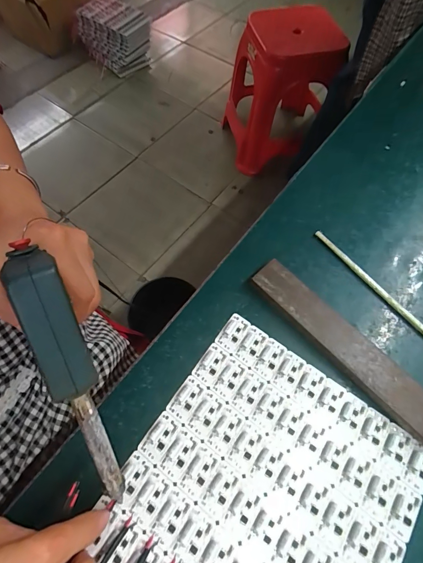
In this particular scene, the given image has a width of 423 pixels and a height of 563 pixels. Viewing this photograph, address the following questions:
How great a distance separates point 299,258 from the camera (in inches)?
13.27

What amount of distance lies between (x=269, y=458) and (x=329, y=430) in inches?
2.16

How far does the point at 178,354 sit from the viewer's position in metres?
0.29

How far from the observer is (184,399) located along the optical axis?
278 mm

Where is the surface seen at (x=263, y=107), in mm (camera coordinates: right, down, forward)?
(188, -629, 1102)

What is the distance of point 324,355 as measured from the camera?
29.4 centimetres

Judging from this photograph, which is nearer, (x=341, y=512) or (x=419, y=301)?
(x=341, y=512)

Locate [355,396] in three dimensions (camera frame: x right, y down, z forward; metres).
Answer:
(0.125, 0.098, 0.284)

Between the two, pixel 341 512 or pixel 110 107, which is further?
pixel 110 107

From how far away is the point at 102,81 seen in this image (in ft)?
4.47

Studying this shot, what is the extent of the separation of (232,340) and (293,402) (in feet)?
0.24

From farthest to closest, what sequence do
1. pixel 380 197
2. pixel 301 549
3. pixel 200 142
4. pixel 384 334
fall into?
pixel 200 142 > pixel 380 197 > pixel 384 334 > pixel 301 549

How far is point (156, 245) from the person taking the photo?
1.11m

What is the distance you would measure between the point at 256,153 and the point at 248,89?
0.775 ft

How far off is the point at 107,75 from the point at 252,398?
1.58 meters

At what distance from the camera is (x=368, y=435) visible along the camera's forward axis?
0.895 ft

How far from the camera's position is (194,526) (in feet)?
0.81

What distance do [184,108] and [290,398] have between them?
1328 millimetres

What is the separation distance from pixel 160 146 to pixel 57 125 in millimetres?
445

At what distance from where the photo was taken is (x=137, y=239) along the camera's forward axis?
1132 mm

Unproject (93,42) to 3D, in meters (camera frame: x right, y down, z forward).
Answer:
(-0.517, -1.049, 1.321)

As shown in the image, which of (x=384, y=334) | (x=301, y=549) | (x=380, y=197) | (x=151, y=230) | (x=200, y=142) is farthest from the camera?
(x=200, y=142)
